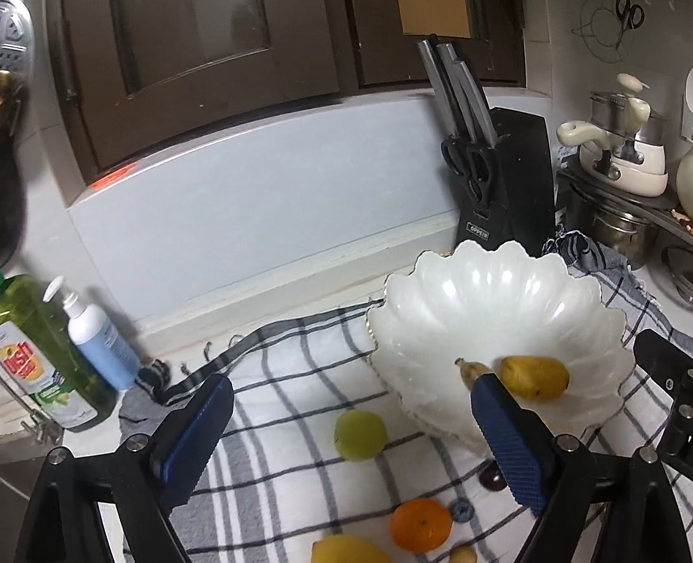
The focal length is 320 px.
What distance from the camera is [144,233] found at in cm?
33.8

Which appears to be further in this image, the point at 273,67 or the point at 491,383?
the point at 273,67

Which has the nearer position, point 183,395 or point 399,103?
point 183,395

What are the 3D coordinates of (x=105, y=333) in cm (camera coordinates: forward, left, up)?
(31.4, 29.9, -6.3)

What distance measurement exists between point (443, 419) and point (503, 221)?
261 millimetres

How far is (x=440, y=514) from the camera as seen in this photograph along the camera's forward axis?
0.615 feet

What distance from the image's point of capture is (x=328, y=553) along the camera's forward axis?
16.5 centimetres

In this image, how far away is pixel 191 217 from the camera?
0.354m

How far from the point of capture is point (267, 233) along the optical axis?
0.405m

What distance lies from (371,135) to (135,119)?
0.307 metres

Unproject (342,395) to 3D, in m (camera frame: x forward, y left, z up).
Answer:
(0.329, 0.004, -0.122)

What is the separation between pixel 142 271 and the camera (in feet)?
1.182

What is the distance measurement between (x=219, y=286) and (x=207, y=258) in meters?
0.047

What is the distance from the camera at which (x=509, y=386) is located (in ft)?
0.865

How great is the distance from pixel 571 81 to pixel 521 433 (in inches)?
26.41

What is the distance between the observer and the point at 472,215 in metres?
0.428

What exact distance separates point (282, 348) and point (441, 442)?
221 mm

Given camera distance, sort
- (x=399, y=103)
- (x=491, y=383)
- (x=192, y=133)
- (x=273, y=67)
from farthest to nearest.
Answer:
(x=399, y=103) > (x=192, y=133) > (x=273, y=67) > (x=491, y=383)

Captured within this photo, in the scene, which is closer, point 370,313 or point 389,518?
point 389,518

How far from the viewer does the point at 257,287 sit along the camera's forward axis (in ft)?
1.411

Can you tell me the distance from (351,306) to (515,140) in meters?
0.304

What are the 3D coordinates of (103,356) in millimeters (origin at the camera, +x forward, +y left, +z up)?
(313, 308, -93)

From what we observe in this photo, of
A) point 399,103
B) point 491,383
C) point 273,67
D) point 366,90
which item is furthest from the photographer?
point 366,90
